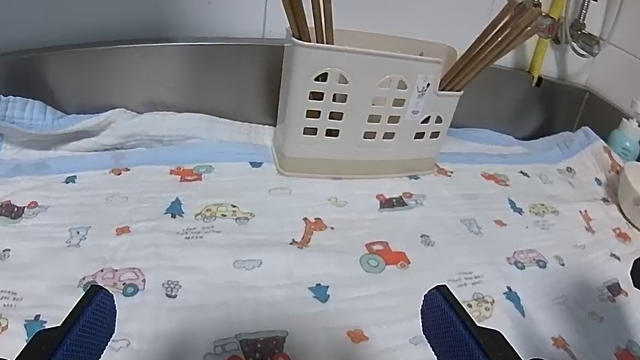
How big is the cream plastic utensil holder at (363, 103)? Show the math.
Actual size ≈ 15.5 cm
Edges: (359, 177), (376, 33)
Apparent size = √((376 − 359)² + (177 − 33)²) = 145 px
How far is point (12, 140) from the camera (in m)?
0.38
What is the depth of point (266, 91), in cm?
43.2
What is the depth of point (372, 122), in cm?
36.4
